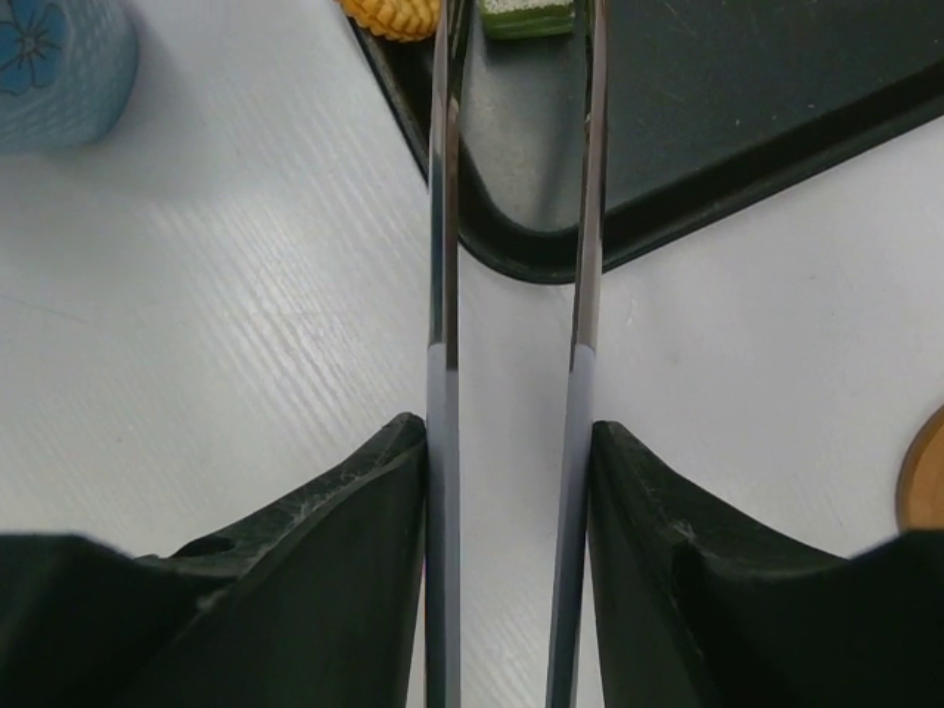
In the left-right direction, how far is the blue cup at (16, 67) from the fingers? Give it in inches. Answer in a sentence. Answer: Laterally, the blue cup at (16, 67) lies away from the gripper tips by 4.3 inches to the left.
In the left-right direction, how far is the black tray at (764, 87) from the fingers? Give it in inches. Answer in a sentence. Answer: Laterally, the black tray at (764, 87) lies away from the gripper tips by 3.4 inches to the right.
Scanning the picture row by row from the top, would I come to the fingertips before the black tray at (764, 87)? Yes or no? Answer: No.
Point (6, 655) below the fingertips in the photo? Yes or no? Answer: Yes.
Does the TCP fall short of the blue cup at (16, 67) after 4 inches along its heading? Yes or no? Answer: no
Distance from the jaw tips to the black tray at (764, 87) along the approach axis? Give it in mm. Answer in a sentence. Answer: Along where the gripper points, the separation between its tips and the black tray at (764, 87) is 124 millimeters.
